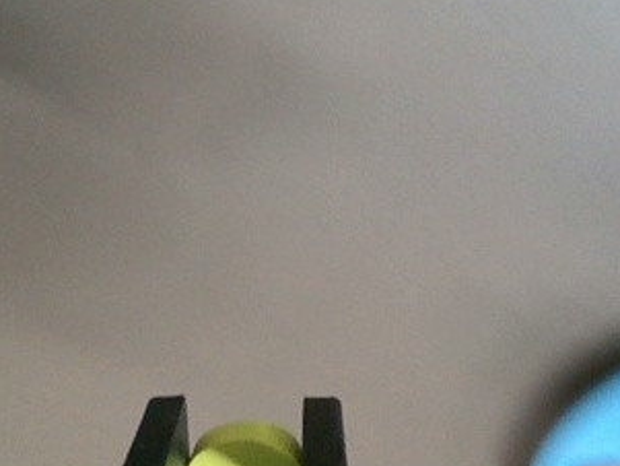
How much is the distance from point 264,137 to point 425,333 (cm)? Number only. 12.0
What's the distance to point 371,46 from the camera position (cm)? Number only. 32.2
what depth is point 369,159 at
[cm] Number only. 34.3
Measure how far point 456,182 and point 194,217 are from each other. [cm] Number only. 11.7
What depth would a depth sensor at the camera report for point 456,182 (cm)? Number only. 34.5
Work out how far point 194,217 is from the camera's viewpoint. [cm] Number only. 36.1
Let me know the depth of point 134,285. [cm] Number only. 37.8
